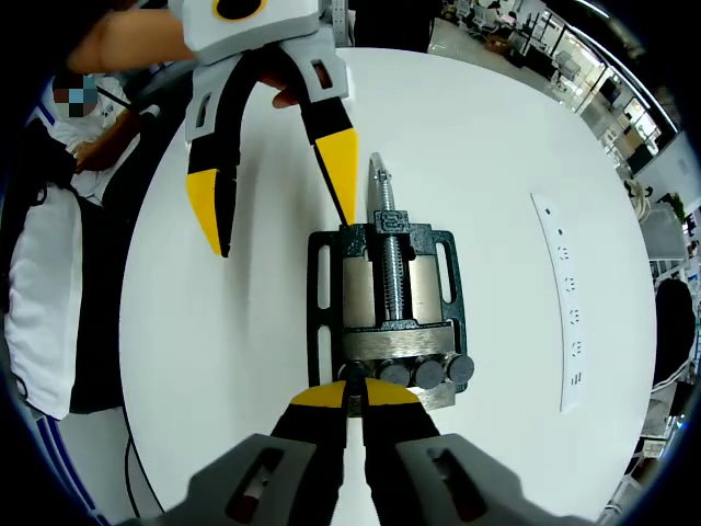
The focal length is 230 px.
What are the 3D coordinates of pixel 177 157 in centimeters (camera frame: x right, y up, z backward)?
(-28.2, 18.0, -25.5)

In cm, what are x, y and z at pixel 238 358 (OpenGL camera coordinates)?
(-10.7, -8.1, -18.2)

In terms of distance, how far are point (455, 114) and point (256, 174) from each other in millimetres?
302

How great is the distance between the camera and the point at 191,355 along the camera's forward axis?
180mm

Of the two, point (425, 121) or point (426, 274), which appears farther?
point (425, 121)

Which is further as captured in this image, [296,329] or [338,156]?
[296,329]

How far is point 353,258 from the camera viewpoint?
0.600 ft

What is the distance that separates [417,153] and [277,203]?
172mm

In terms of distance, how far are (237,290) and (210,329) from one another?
0.048 metres

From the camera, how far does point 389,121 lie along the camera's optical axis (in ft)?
0.861

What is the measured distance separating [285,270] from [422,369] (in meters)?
0.144

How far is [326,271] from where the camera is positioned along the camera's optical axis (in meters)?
0.205

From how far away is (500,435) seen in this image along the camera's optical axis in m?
0.158

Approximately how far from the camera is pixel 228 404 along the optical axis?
0.168 metres

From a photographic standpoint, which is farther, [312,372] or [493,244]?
[493,244]

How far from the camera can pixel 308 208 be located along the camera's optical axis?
0.223 m

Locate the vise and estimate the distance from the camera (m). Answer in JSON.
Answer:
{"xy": [321, 296], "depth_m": 0.198}

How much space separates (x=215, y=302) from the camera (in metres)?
0.196
